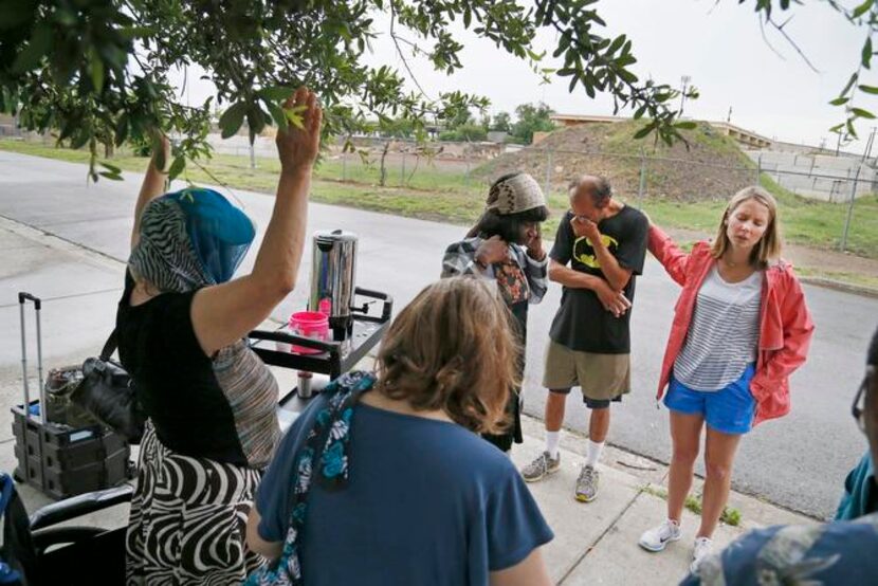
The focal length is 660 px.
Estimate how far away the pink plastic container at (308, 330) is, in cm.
292.0
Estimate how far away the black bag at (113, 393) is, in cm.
233.2
